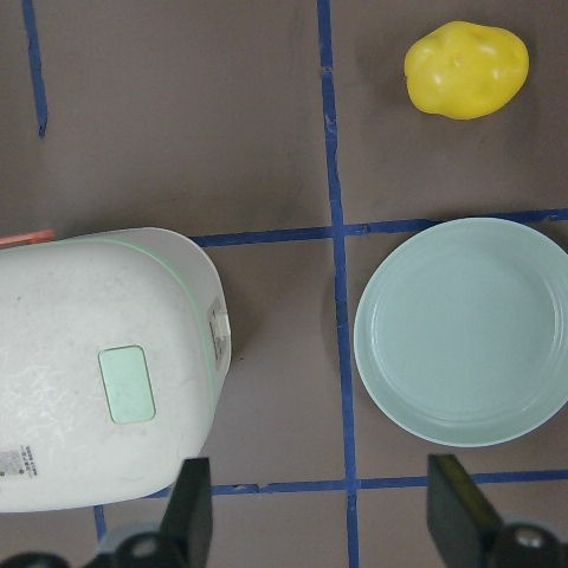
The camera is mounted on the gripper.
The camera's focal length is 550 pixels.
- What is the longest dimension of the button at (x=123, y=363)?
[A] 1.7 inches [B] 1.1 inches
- [A]
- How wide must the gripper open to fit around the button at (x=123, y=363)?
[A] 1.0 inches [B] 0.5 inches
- [A]
